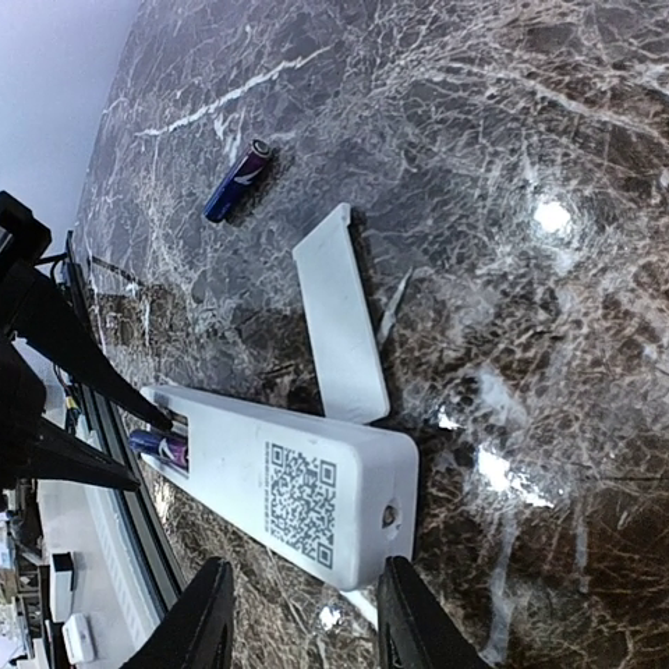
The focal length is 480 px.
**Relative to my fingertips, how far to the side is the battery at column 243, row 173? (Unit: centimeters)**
2.5 centimeters to the left

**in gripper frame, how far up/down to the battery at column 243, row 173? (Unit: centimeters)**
6.8 centimeters up

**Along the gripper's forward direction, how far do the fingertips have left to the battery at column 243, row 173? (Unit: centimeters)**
12.5 centimeters

